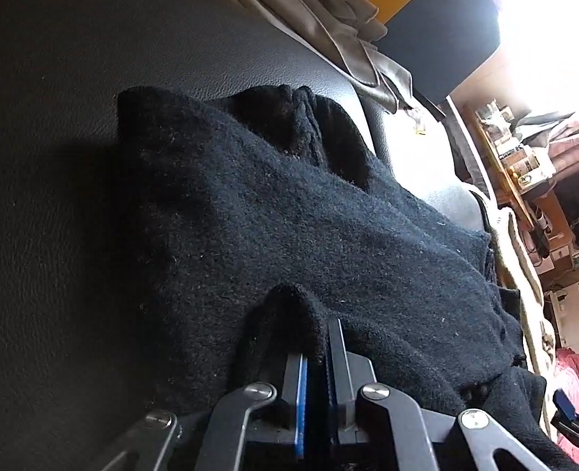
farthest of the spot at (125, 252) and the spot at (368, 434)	the spot at (125, 252)
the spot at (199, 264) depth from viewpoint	10.7 cm
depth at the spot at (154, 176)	10.9 cm
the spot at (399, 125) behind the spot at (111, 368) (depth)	30.8 cm
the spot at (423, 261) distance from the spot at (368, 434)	15.0 cm
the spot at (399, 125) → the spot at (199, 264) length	37.5 cm
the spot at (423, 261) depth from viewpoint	19.7 cm
